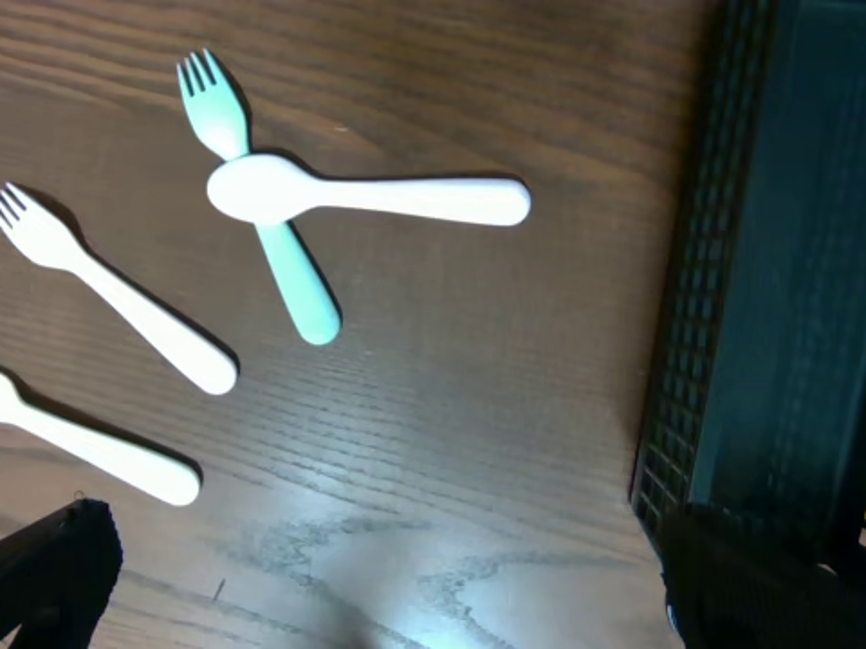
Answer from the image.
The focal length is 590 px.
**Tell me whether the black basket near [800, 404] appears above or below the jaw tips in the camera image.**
above

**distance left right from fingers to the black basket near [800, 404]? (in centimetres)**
right by 20 centimetres

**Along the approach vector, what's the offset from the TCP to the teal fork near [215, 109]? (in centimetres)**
23 centimetres

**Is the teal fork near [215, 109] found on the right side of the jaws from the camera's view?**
no

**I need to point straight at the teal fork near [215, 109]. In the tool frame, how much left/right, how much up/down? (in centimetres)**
left by 8 centimetres; up by 4 centimetres

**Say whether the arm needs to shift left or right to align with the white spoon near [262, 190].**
left

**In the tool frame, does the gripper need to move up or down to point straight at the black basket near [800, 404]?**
down

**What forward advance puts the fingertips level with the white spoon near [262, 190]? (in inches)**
9 inches

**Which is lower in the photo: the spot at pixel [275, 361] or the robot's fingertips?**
the robot's fingertips

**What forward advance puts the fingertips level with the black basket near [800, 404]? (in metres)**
0.17 metres

